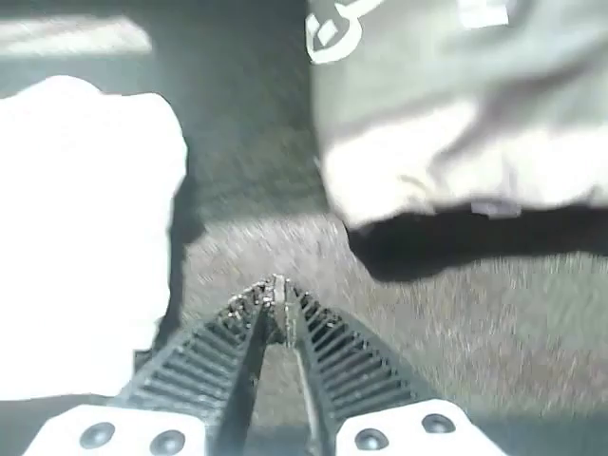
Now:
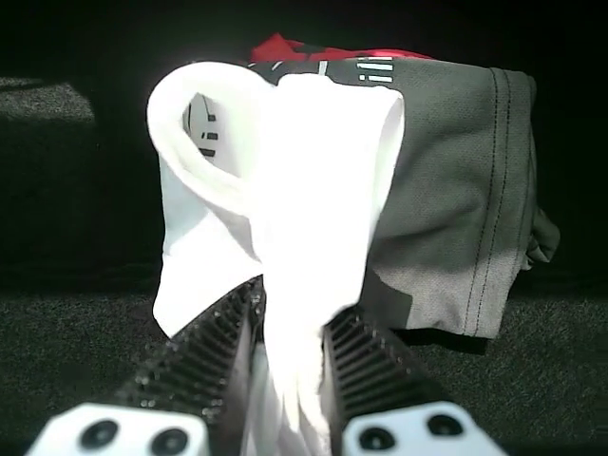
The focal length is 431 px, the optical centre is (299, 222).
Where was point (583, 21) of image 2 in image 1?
out of view
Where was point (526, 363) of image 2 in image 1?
out of view
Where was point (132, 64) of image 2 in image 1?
out of view
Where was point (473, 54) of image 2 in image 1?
out of view
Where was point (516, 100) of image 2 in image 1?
out of view
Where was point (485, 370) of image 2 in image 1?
out of view
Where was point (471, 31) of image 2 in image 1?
out of view
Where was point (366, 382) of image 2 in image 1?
on the gripper
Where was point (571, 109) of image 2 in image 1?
out of view
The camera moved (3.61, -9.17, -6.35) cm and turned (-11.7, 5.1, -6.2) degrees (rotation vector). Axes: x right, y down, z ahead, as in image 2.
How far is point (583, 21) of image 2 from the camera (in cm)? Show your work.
Same point in image 1: out of view, so can't triangulate
Estimated depth ~ 29.5 cm
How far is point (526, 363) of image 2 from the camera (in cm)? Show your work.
Same point in image 1: out of view, so can't triangulate
Estimated depth ~ 29.6 cm
